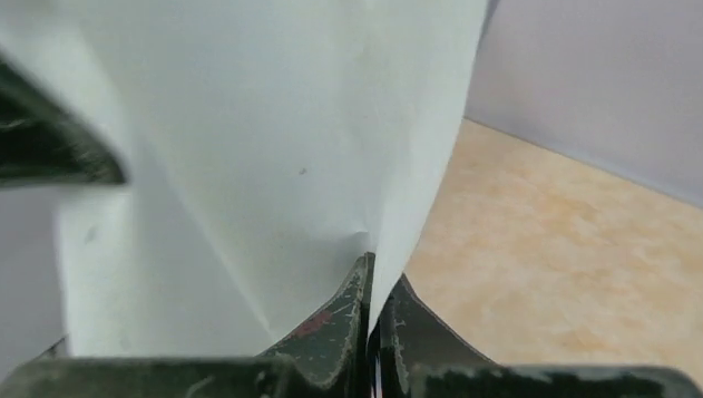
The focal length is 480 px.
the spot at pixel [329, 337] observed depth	9 centimeters
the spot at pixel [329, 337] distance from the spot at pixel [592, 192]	68 centimeters
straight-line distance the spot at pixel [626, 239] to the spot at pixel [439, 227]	25 centimeters
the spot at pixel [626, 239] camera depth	59 centimeters
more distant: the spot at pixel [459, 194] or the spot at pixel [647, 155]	The spot at pixel [459, 194]
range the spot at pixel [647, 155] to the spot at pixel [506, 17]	28 centimeters
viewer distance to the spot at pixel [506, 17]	67 centimeters
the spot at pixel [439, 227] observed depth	71 centimeters
